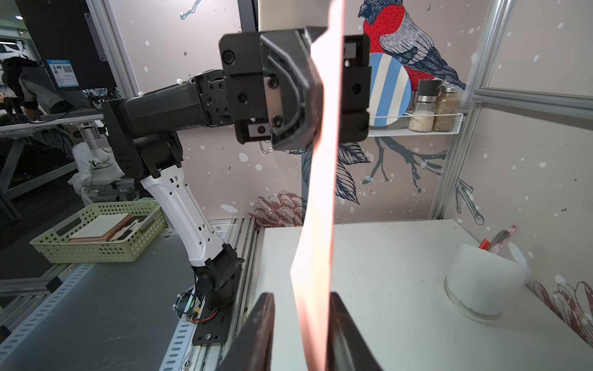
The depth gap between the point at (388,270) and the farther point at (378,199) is 23cm.
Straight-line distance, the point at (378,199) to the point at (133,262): 85cm.
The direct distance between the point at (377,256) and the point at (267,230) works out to 38cm.
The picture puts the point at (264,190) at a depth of 78cm.
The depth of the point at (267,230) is 75cm.
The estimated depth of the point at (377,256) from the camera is 64cm.
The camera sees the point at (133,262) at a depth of 63cm.
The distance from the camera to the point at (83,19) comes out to 58cm.
